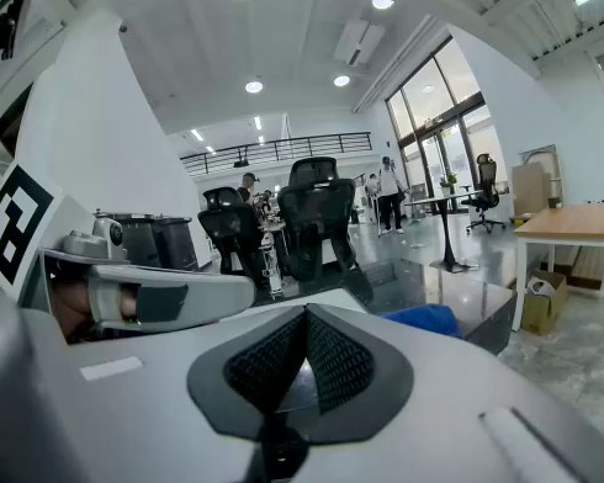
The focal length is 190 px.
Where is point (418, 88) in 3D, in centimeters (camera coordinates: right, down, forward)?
(333.4, -427.0, 362.1)

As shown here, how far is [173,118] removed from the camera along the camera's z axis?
4311 mm

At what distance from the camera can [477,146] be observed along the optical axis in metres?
2.846

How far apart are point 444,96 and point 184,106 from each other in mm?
7341

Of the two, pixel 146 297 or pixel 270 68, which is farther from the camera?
pixel 270 68

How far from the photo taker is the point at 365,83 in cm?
443.6

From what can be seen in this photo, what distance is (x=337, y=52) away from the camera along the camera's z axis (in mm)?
3302

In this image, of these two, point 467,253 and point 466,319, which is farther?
point 467,253

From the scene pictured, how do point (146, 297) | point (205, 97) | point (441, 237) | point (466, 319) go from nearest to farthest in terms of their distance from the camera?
point (146, 297) < point (466, 319) < point (441, 237) < point (205, 97)

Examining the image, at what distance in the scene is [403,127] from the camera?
15.517ft

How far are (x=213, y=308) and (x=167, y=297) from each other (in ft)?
0.094

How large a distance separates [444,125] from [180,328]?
583.1cm

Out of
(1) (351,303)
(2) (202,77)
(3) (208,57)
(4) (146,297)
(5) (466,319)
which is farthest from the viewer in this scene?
(2) (202,77)

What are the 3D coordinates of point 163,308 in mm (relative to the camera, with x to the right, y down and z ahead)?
(-77, 39, 90)

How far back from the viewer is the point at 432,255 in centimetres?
212.9

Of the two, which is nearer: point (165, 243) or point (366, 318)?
point (366, 318)

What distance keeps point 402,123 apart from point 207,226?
6295mm

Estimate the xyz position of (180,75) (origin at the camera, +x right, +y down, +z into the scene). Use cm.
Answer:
(-341.4, -435.7, 333.3)

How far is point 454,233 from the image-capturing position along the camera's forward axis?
8.805 feet

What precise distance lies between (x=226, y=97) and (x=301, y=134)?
102.63 inches

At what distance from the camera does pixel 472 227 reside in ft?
8.643

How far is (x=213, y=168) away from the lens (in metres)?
5.294

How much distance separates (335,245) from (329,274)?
19.3 cm
